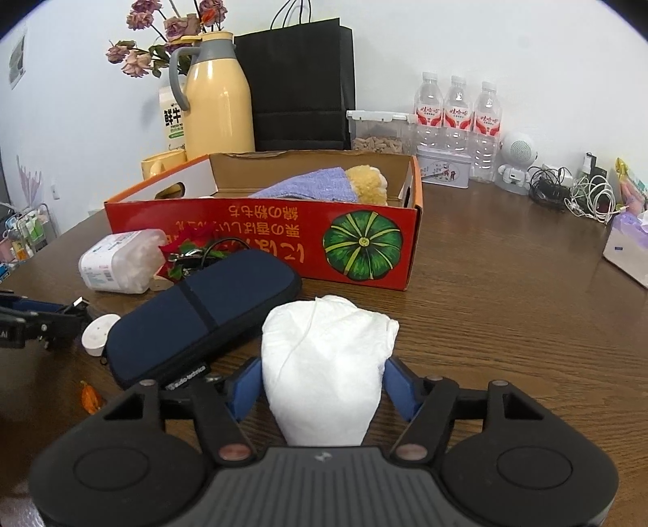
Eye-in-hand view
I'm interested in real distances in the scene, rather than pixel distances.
Checking: how far is point (243, 93) from point (345, 395)?
21.7 inches
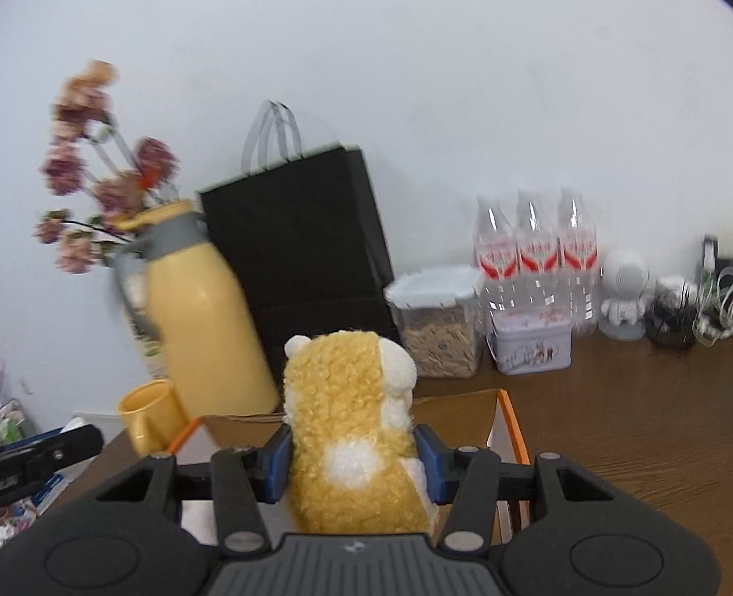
Checking: how far is point (393, 167) from point (237, 226)?
9.8 inches
